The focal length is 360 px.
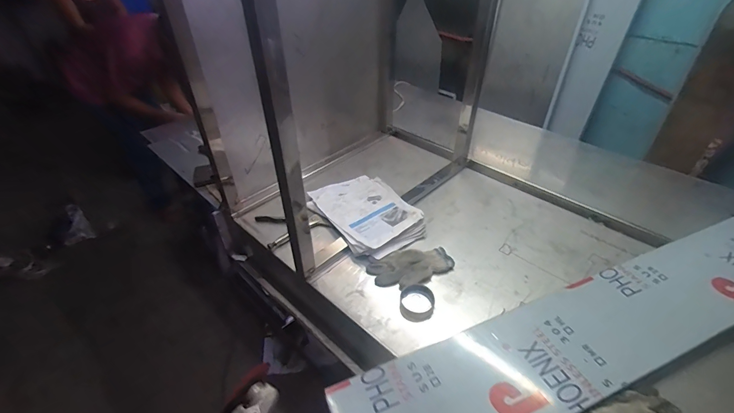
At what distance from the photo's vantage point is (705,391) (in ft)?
2.197

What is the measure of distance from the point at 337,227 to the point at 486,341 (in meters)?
0.481

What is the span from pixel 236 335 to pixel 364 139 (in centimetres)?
107.6

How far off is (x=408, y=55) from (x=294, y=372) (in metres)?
1.767

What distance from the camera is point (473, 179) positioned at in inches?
48.07

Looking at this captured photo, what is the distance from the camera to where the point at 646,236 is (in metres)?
1.056

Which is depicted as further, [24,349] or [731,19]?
[24,349]

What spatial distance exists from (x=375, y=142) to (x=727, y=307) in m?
1.083

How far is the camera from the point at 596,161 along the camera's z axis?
5.048 ft

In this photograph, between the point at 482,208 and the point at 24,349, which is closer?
the point at 482,208

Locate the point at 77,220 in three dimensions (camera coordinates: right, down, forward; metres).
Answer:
(-1.750, 0.085, 2.185)

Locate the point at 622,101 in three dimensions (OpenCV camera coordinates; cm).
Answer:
(122.8, -50.3, 176.3)

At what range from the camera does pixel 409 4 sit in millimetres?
2112

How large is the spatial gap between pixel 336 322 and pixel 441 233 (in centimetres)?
42.2

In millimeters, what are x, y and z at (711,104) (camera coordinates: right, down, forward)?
(1222, -360, 1296)

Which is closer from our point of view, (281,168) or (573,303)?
(281,168)

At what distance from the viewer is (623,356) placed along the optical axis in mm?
698

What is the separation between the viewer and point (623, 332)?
740mm

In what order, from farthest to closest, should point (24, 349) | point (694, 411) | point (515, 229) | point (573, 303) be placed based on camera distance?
point (24, 349) → point (515, 229) → point (573, 303) → point (694, 411)

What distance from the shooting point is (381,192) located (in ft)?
3.715

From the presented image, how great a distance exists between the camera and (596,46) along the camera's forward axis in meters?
1.620

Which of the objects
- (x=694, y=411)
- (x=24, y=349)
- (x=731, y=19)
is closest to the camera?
(x=694, y=411)

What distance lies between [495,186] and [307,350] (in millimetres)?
1098
